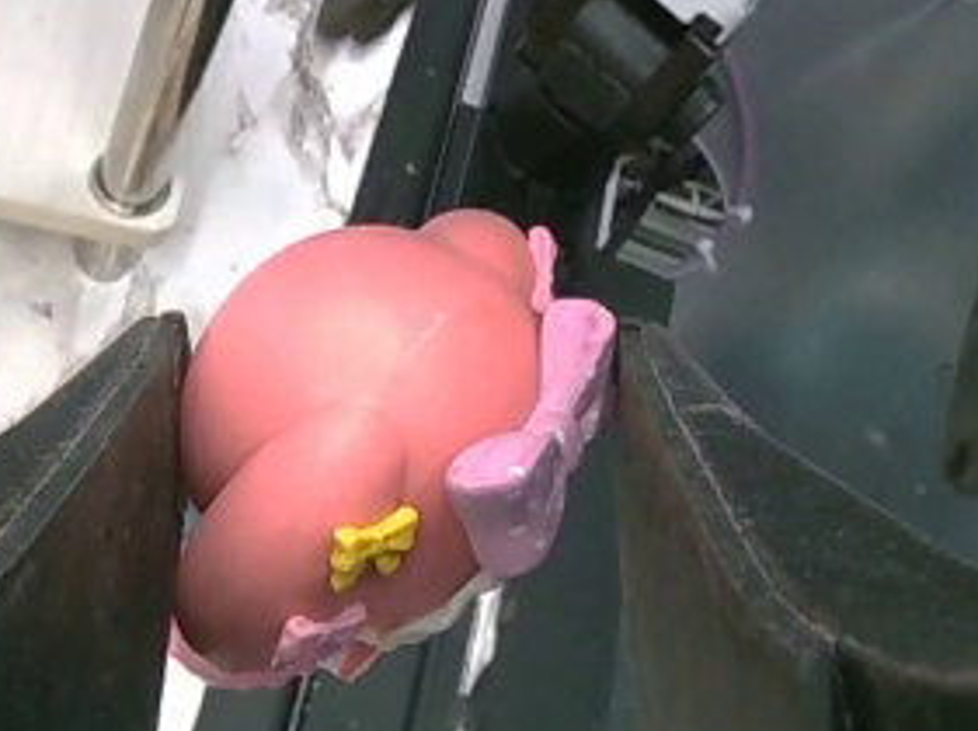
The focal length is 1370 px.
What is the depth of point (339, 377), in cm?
12.7
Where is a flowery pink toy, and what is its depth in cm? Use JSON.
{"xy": [395, 402], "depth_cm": 12.6}
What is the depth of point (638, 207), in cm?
67.2
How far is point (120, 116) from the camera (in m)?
0.482
